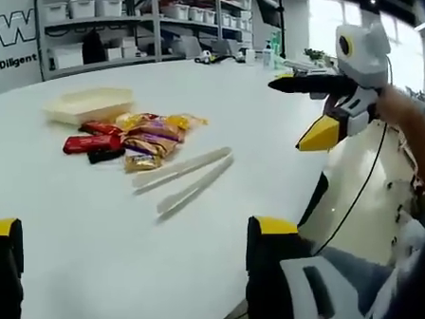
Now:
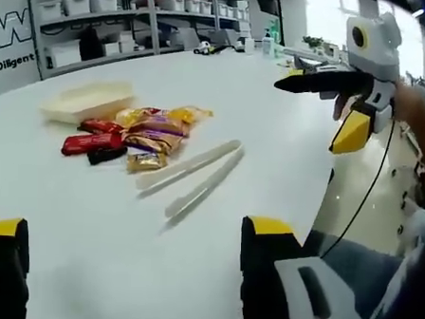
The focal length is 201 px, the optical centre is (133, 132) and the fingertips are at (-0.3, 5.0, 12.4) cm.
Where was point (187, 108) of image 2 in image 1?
[183, 116]
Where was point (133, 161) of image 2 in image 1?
[130, 162]
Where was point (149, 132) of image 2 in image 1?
[147, 136]
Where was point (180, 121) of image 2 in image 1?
[176, 127]
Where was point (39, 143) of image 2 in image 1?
[40, 143]
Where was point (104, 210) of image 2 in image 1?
[101, 205]
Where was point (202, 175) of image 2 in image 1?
[193, 177]
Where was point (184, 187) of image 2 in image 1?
[176, 188]
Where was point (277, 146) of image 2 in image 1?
[267, 154]
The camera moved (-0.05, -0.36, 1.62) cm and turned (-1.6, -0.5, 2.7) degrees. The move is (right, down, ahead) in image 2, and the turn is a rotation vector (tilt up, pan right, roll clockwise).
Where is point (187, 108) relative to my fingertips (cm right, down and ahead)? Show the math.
Match in image 1: (183, 116)
Lens distortion: small
Corrected for the turn = (183, 116) rotated by (1.6, 0.5, -2.7) degrees = (184, 108)
Shift in x = 184 - 187 = -3 px, too small to triangulate
Estimated depth ≈ 31.8 cm
Right of the camera ≈ 8.7 cm
Down from the camera ≈ -3.9 cm
Offset = (right, down, depth) - fingertips = (8.7, -3.9, 31.8) - (-0.3, 5.0, 12.4) = (9.0, -8.9, 19.4) cm
Would the fingertips close on that exact spot? no
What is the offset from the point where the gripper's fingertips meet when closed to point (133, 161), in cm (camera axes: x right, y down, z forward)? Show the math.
Match in image 1: (130, 162)
Lens distortion: small
Corrected for the turn = (130, 162) rotated by (1.6, 0.5, -2.7) degrees = (133, 156)
Shift in y = 156 - 161 = -5 px, too small to triangulate
Estimated depth ≈ 22.3 cm
Right of the camera = (x - centre x) * depth / focal length = (133 - 133) * 22.3 / 201 = 0.0 cm
Down from the camera = (y - centre y) * depth / focal length = (161 - 132) * 22.3 / 201 = 3.2 cm
Offset = (right, down, depth) - fingertips = (0.0, 3.2, 22.3) - (-0.3, 5.0, 12.4) = (0.3, -1.8, 9.9) cm
Would the fingertips close on that exact spot? no
